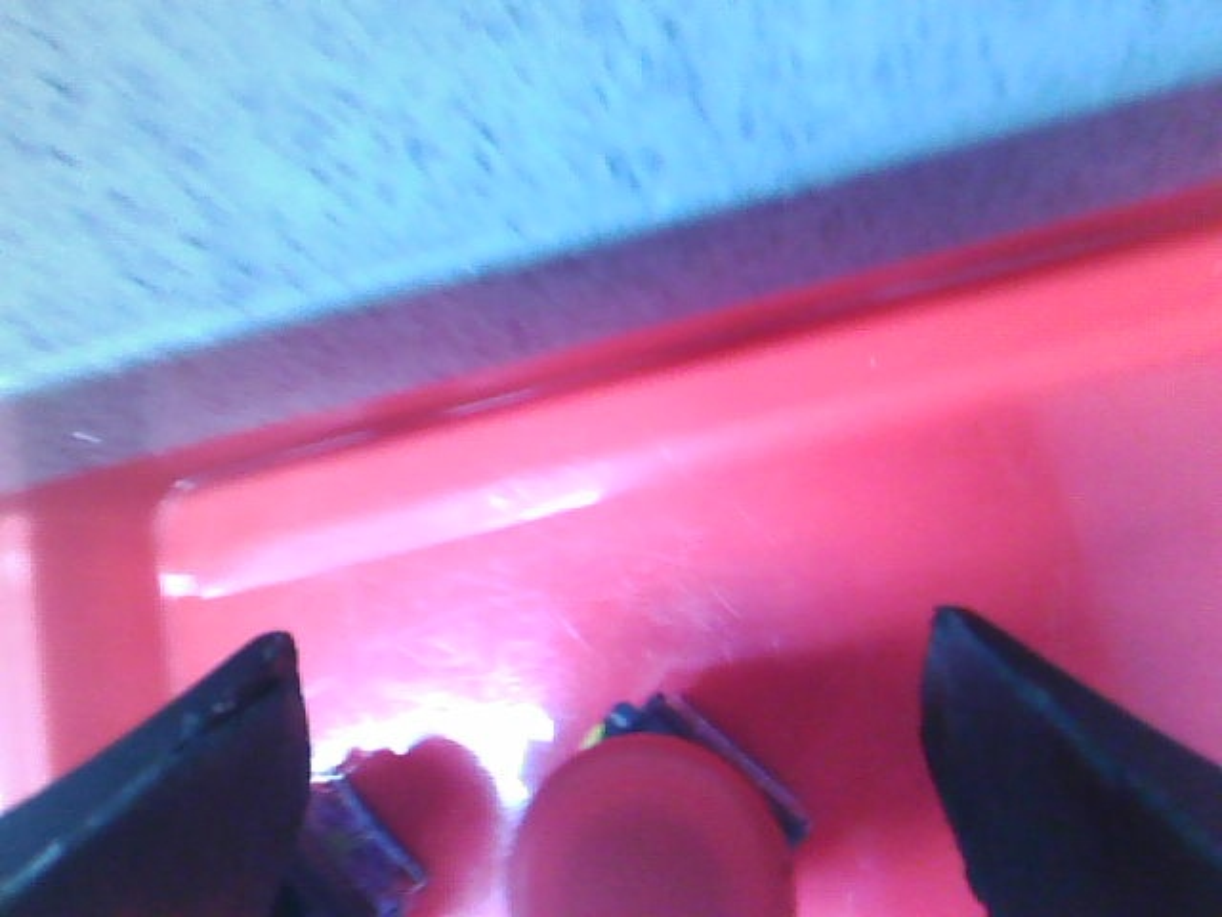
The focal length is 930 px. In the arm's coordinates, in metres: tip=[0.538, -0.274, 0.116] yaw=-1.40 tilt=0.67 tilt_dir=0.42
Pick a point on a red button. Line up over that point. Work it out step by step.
Red button: pixel (650, 831)
Spot straight below the gripper: (697, 697)
Offset right in the picture ≈ 0.003 m
Offset up in the picture ≈ -0.016 m
Picture right, in the arm's axes = (cos(yaw), sin(yaw)) = (cos(-1.40), sin(-1.40)) = (0.170, -0.985)
Picture up, in the arm's axes = (-sin(yaw), cos(yaw)) = (0.985, 0.170)
Move = offset right × picture right + offset up × picture up = 0.003 × (0.170, -0.985) + (-0.016) × (0.985, 0.170) = (-0.015, -0.006) m
Target = tip + move = (0.538, -0.274) + (-0.015, -0.006) = (0.523, -0.280) m
Distance to move = √((-0.015)² + (-0.006)²) = 0.016 m
Lined up to begin with (within 0.02 m)? 0.016 < 0.02, so yes
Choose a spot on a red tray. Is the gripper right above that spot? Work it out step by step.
Red tray: pixel (764, 497)
Spot straight below the gripper: (697, 697)
Offset right in the picture ≈ 0.017 m
Offset up in the picture ≈ 0.041 m
Picture right, in the arm's axes = (cos(yaw), sin(yaw)) = (cos(-1.40), sin(-1.40)) = (0.170, -0.985)
Picture up, in the arm's axes = (-sin(yaw), cos(yaw)) = (0.985, 0.170)
Move = offset right × picture right + offset up × picture up = 0.017 × (0.170, -0.985) + 0.041 × (0.985, 0.170) = (0.043, -0.010) m
Target = tip + move = (0.538, -0.274) + (0.043, -0.010) = (0.581, -0.284) m
Distance to move = √(0.043² + (-0.010)²) = 0.044 m
Lined up (within 0.02 m)? 0.044 ≥ 0.02, so no
